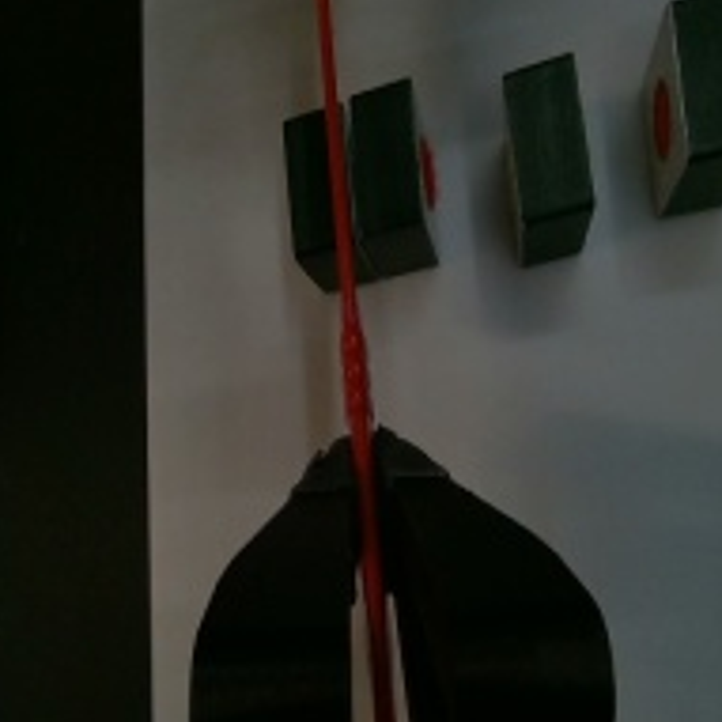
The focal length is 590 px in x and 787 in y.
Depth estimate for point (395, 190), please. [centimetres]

The depth is 18.7 centimetres.

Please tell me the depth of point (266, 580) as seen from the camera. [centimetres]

The camera is 8.2 centimetres from point (266, 580).

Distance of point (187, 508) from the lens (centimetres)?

It's roughly 23.8 centimetres from the lens.

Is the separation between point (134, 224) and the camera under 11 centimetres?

no

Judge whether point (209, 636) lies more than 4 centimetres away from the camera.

yes

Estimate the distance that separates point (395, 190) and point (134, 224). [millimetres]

135 millimetres or so.

